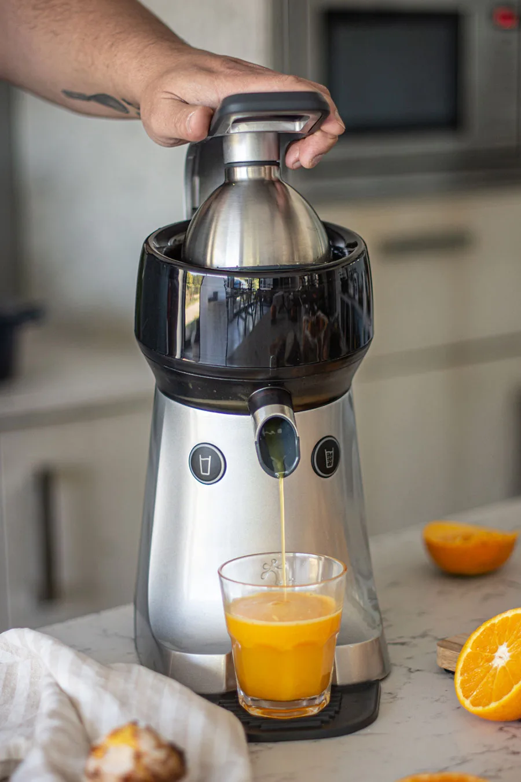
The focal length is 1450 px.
<question>Looking at the drinking glass, how wide is it?
Options: 9.6 cm | 6.7 cm</question>
<answer>6.7 cm</answer>
<question>How long is it, the drinking glass?
Options: 9.9 cm | 19.2 cm | 5.1 cm</question>
<answer>9.9 cm</answer>
<question>Guess how far the drinking glass is from the lens.
Options: 25.1 cm | 87.1 cm | 13.5 cm | 46.8 cm</question>
<answer>87.1 cm</answer>
